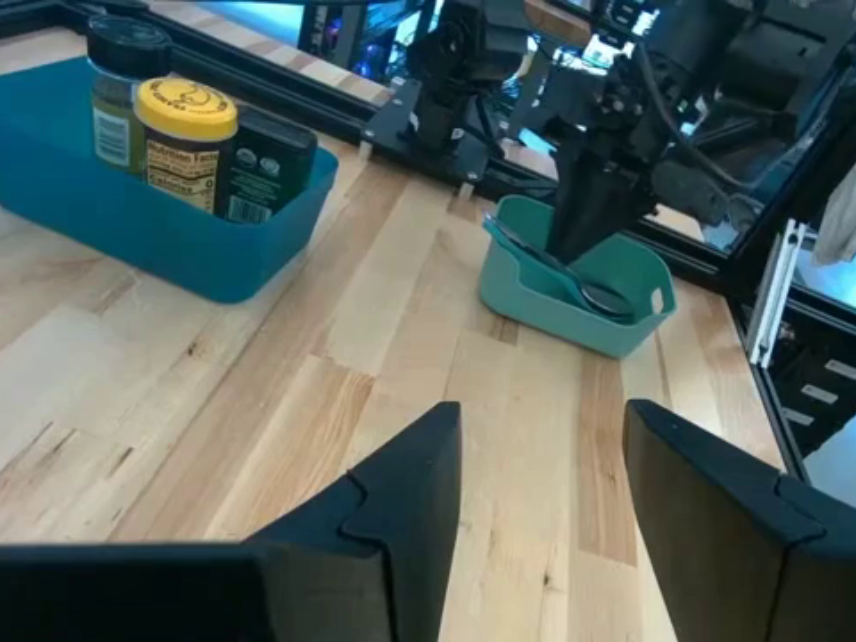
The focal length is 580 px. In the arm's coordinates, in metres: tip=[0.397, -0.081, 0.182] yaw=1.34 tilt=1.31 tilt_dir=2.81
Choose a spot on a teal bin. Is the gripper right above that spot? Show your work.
Teal bin: at (576, 284)
Going straight down, the gripper lands: below the image
Error right in the image ~ 0.109 m
Error up in the image ~ 0.324 m
Image right, in the arm's axes = (cos(yaw), sin(yaw)) = (cos(1.34), sin(1.34)) = (0.229, 0.973)
Image up, in the arm's axes = (-sin(yaw), cos(yaw)) = (-0.973, 0.229)
Move = error right * image right + error up * image up = 0.109 * (0.229, 0.973) + 0.324 * (-0.973, 0.229) = (-0.290, 0.180) m
Goal = tip + move = (0.397, -0.081) + (-0.290, 0.180) = (0.107, 0.099) m
Distance to move = sqrt((-0.290)**2 + 0.180**2) = 0.341 m
Lined up (within 0.02 m)? 0.341 >= 0.02, so no
